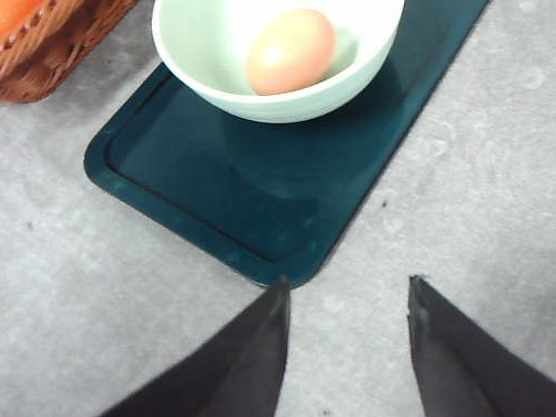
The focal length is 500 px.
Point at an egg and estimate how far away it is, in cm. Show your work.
Position in the image: (290, 54)
Endpoints: (247, 59), (333, 42)
Apparent size = sqrt((333 - 247)**2 + (59 - 42)**2) = 88 px
Physical size ~ 4.9 cm
Depth = focal length * physical size / apparent size = 500 * 4.9 / 88 = 27.8 cm
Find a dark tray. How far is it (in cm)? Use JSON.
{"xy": [265, 197], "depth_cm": 27.7}
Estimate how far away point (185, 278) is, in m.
0.265
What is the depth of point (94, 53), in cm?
34.4
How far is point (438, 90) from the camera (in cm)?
29.9
